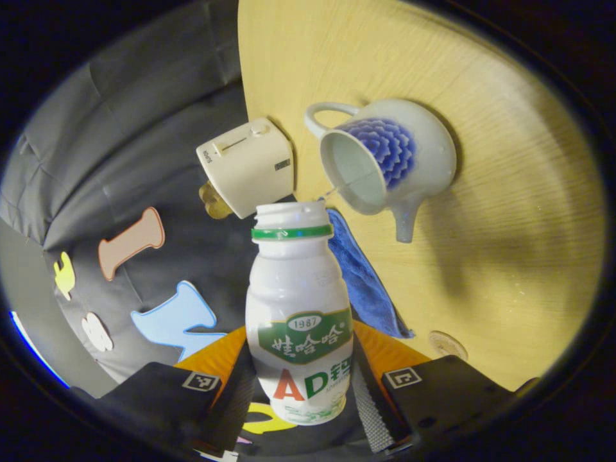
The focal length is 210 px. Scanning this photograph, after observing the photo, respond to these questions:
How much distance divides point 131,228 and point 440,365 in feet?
2.55

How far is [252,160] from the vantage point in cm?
34.3

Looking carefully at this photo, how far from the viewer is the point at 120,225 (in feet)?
1.58

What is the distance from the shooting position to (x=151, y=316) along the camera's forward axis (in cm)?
44.8

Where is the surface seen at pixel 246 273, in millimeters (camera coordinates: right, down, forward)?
(-170, 133, 541)

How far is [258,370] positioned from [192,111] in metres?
0.72

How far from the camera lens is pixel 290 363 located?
0.07m

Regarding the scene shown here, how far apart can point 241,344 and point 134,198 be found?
0.72 m

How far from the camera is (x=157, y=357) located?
1.382ft

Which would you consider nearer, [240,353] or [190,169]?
[240,353]

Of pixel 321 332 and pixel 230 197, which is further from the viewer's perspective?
pixel 230 197

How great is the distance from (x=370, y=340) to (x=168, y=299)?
0.61m

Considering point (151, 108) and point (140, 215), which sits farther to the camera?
point (140, 215)

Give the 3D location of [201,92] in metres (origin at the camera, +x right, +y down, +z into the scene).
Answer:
(-0.313, -0.482, 0.420)

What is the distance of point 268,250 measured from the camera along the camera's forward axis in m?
0.09

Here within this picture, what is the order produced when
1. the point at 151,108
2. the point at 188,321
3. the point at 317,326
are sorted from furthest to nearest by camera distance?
1. the point at 188,321
2. the point at 151,108
3. the point at 317,326

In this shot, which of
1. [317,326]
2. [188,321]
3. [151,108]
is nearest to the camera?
[317,326]

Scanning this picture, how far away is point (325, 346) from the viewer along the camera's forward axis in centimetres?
7.9

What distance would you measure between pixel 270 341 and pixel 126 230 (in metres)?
0.72

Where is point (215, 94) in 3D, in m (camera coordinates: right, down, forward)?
(-0.288, -0.511, 0.472)

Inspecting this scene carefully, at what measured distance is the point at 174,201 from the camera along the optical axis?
0.53 m

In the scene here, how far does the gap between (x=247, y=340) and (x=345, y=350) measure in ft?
0.18

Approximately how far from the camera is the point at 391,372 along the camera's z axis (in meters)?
0.06
